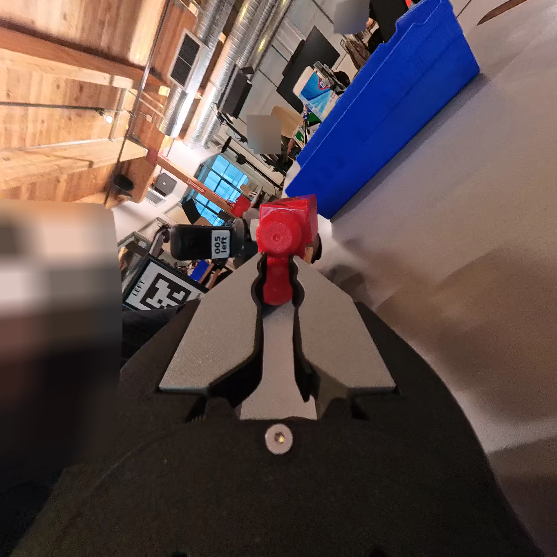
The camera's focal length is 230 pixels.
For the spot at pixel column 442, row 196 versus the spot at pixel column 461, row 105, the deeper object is the spot at pixel column 461, row 105.
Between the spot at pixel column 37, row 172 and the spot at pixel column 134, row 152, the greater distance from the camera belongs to the spot at pixel column 134, row 152.
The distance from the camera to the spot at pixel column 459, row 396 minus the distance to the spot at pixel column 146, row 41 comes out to -3.5 m.
